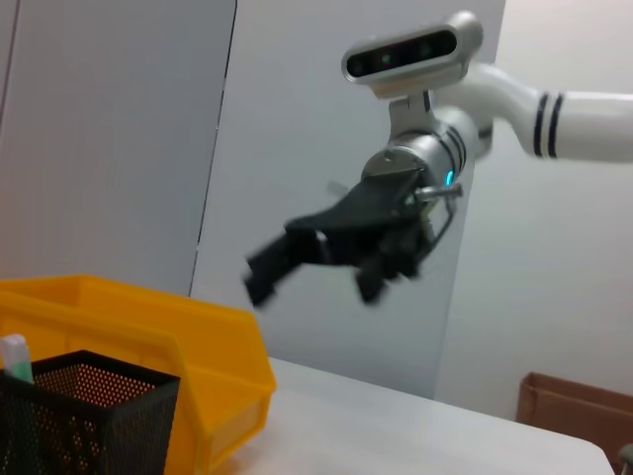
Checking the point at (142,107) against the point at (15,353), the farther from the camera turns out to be the point at (142,107).
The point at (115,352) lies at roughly forty-four centimetres from the camera.
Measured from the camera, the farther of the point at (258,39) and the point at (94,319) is the point at (258,39).
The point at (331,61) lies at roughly ninety-two centimetres from the camera.
